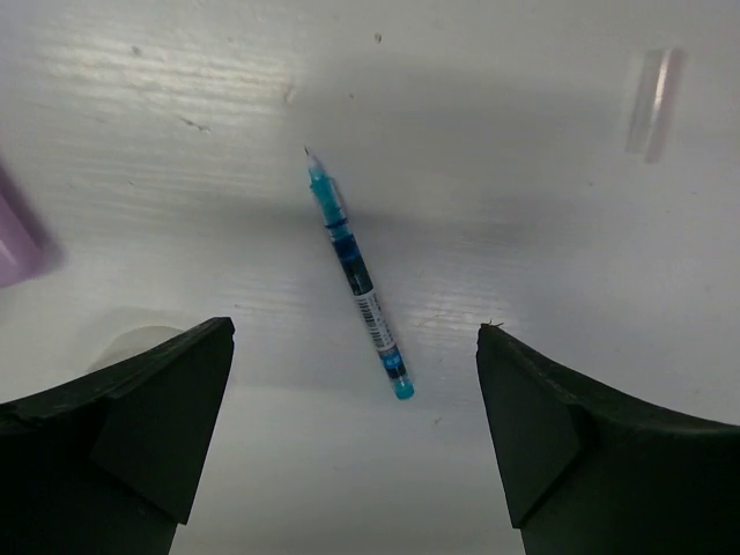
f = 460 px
Would you say the surface at x=671, y=140 is behind the surface at x=212, y=509, depth-wise, from the camera's view? Yes or no?
no
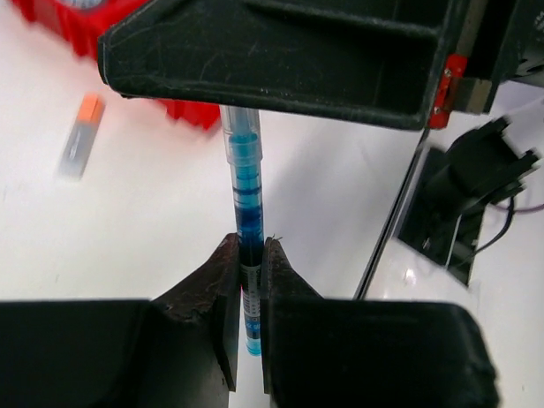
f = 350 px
Would you say the surface at x=216, y=319 is behind the surface at x=456, y=299, depth-wise, from the camera's view? Yes or no?
no
